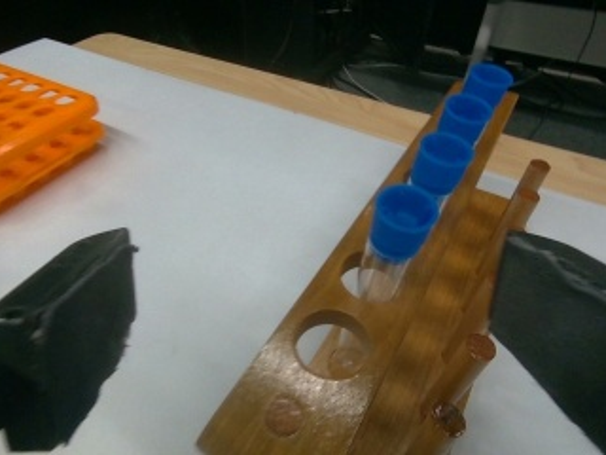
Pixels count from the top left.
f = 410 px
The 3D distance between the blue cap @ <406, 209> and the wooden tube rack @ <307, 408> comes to 6 cm.
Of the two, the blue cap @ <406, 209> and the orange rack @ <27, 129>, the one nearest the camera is the blue cap.
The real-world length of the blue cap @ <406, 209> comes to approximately 2 cm.
